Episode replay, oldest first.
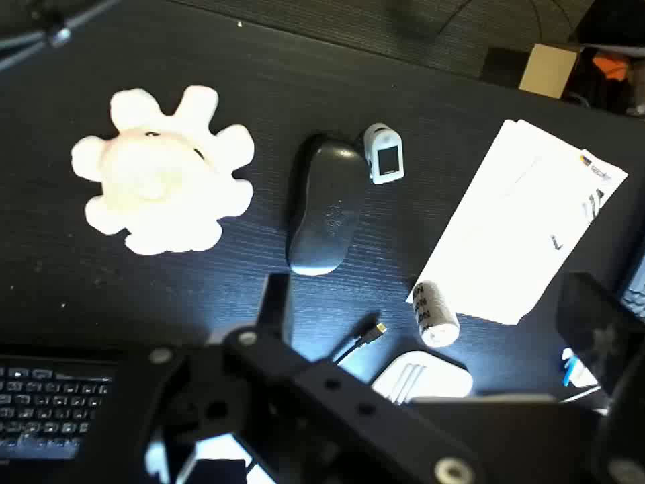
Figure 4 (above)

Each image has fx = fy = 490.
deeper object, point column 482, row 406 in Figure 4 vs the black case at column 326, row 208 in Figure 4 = the black case at column 326, row 208 in Figure 4
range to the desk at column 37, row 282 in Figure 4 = 55.1 cm
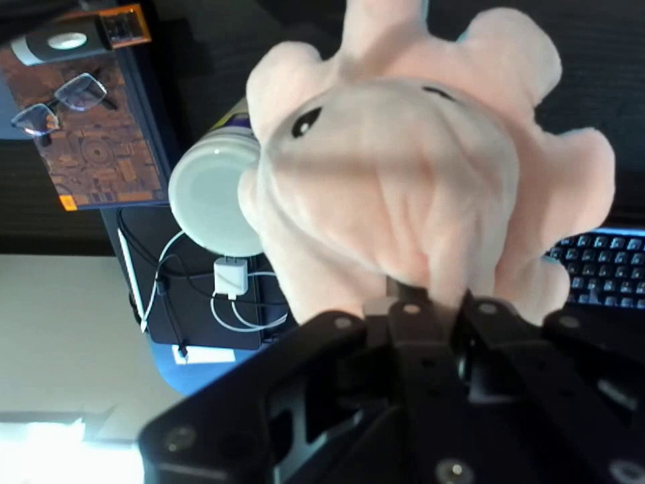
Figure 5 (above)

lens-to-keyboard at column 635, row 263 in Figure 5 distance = 58.7 cm
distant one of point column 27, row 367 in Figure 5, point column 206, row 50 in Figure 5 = point column 27, row 367 in Figure 5
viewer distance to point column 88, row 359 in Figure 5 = 112.2 cm
